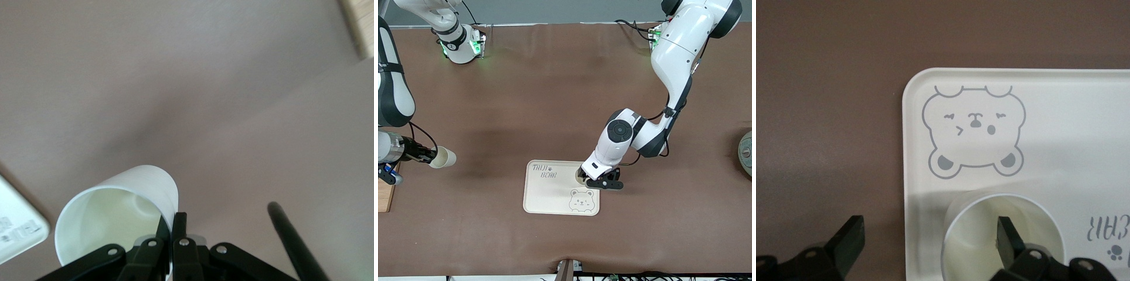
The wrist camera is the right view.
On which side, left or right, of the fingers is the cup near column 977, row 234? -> right
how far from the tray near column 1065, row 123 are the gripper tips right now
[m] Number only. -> 0.172
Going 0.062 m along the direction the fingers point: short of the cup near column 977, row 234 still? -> no
